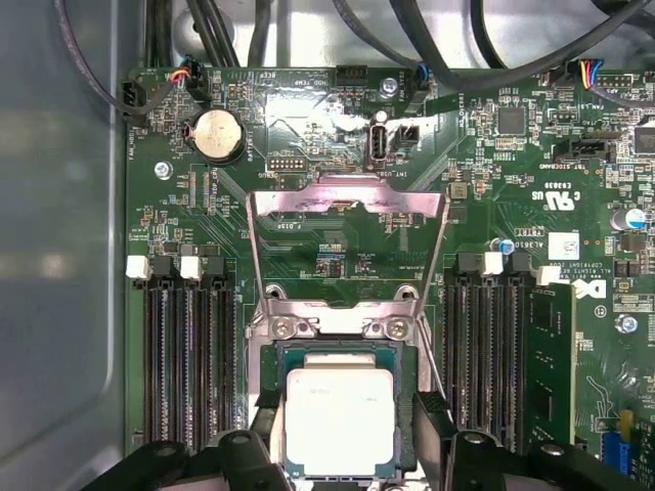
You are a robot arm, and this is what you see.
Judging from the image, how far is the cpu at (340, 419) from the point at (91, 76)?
Close to 0.155 m.
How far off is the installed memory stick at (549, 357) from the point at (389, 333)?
~0.060 m
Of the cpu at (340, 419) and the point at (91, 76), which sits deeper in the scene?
The cpu at (340, 419) is more distant.
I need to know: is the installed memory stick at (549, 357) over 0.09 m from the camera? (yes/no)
Yes
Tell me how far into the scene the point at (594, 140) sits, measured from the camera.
That's 0.158 m.
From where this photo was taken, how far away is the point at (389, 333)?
I'd estimate 0.165 m.
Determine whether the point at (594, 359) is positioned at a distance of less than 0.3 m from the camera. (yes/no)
Yes
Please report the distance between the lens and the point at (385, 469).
Approximately 0.164 m.
